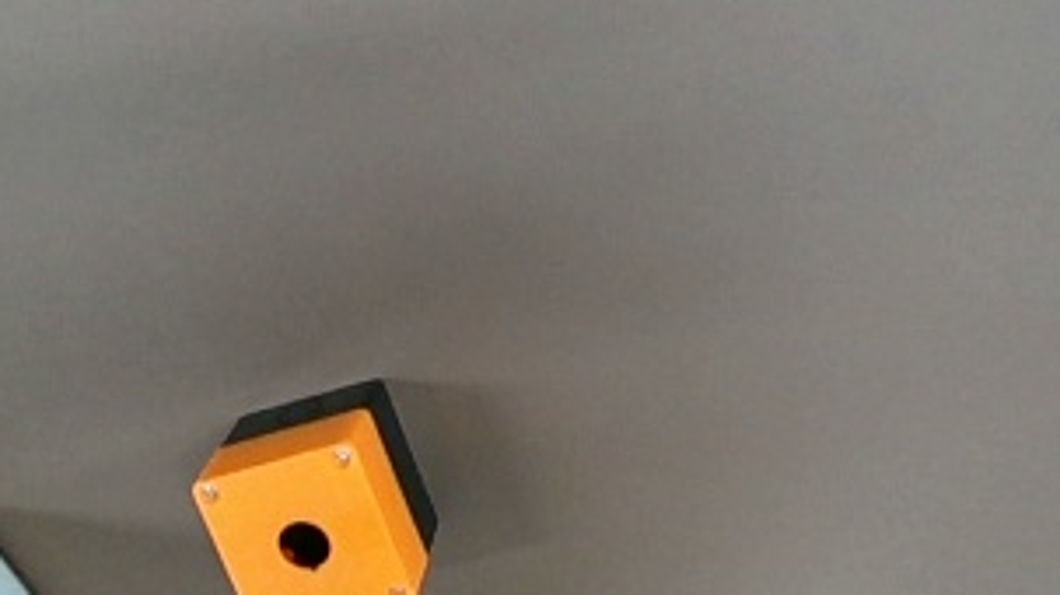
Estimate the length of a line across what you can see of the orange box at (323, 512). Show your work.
Real size: about 8.7 cm
Edge pixels: (218, 548), (420, 480)
Apparent size = sqrt((420 - 218)^2 + (548 - 480)^2) = 213 px
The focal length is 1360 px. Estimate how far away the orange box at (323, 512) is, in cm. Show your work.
Distance from the camera = focal length * real size / apparent size = 1360 * 8.7 / 213 = 55.5 cm
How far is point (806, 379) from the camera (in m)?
0.585
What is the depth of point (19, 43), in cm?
56.6
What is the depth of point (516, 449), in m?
0.605
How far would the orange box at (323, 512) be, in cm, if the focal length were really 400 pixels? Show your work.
Distance from the camera = focal length * real size / apparent size = 400 * 8.7 / 213 = 16.3 cm
